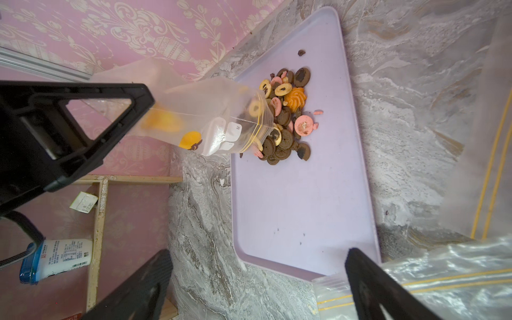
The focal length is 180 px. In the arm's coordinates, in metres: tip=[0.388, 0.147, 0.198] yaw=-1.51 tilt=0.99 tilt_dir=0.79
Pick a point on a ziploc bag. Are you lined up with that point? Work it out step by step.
Ziploc bag: pixel (210, 116)
Going straight down, the gripper lands at: (363, 225)
Error right in the picture ≈ -0.095 m
Error up in the picture ≈ 0.112 m
Picture right, in the arm's axes = (cos(yaw), sin(yaw)) = (cos(-1.51), sin(-1.51)) = (0.061, -0.998)
Picture up, in the arm's axes = (-sin(yaw), cos(yaw)) = (0.998, 0.061)
Move = error right × picture right + error up × picture up = -0.095 × (0.061, -0.998) + 0.112 × (0.998, 0.061) = (0.106, 0.102) m
New position = tip + move = (0.388, 0.147) + (0.106, 0.102) = (0.494, 0.249) m
Length of the move = √(0.106² + 0.102²) = 0.147 m
Lined up (within 0.02 m)? 0.147 ≥ 0.02, so no
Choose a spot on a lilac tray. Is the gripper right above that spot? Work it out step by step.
Lilac tray: pixel (303, 214)
Going straight down, the gripper lands at: (363, 225)
Error right in the picture ≈ -0.085 m
Error up in the picture ≈ 0.007 m
Picture right, in the arm's axes = (cos(yaw), sin(yaw)) = (cos(-1.51), sin(-1.51)) = (0.061, -0.998)
Picture up, in the arm's axes = (-sin(yaw), cos(yaw)) = (0.998, 0.061)
Move = error right × picture right + error up × picture up = -0.085 × (0.061, -0.998) + 0.007 × (0.998, 0.061) = (0.002, 0.085) m
New position = tip + move = (0.388, 0.147) + (0.002, 0.085) = (0.390, 0.232) m
Length of the move = √(0.002² + 0.085²) = 0.085 m
Lined up (within 0.02 m)? 0.085 ≥ 0.02, so no
